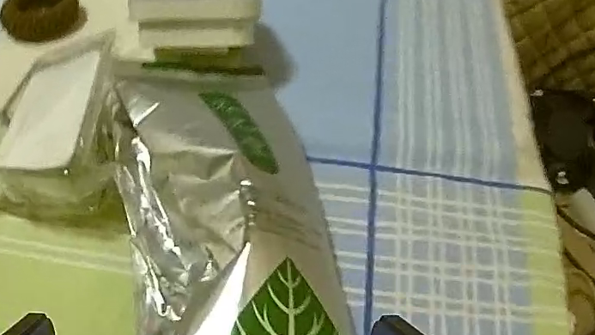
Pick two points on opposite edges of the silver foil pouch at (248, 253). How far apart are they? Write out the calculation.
Physical size ≈ 7.8 cm
Opposite edges: (135, 268), (330, 244)
Size in the image = √((330 − 135)² + (268 − 244)²) = 196 px
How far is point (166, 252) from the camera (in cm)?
24.7
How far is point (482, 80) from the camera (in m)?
0.33
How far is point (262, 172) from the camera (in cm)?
24.8
